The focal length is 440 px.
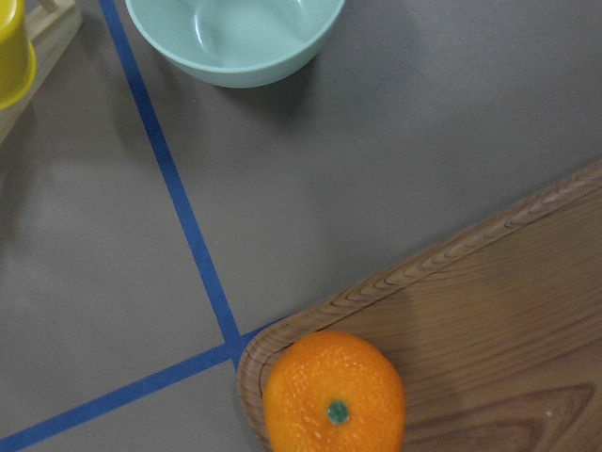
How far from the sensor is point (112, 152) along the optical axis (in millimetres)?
297

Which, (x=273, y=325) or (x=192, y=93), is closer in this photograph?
(x=273, y=325)

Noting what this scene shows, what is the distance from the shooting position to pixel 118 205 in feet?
0.948

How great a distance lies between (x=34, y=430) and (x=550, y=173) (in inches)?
14.05

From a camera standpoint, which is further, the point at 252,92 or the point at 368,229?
the point at 252,92

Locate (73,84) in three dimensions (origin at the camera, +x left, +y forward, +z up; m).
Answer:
(0.161, 0.310, 0.102)

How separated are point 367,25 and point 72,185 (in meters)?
0.231

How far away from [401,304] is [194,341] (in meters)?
0.127

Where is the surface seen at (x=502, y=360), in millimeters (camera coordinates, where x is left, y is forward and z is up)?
(-114, 248, -74)

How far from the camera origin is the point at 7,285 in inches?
11.03

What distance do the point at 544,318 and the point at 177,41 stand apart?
0.280m

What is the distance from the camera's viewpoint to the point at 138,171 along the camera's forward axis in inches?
11.55

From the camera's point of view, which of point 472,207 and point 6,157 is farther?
point 6,157

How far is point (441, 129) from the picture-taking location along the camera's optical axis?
0.291 meters

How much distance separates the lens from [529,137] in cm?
28.7

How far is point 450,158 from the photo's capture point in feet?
0.939

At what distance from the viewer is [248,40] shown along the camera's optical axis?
0.305 meters

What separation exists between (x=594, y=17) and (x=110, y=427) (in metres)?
0.417

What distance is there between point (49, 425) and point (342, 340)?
0.620 feet

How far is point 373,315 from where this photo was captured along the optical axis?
255 mm

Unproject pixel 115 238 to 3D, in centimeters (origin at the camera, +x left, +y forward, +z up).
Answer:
(12.1, 28.4, -0.7)
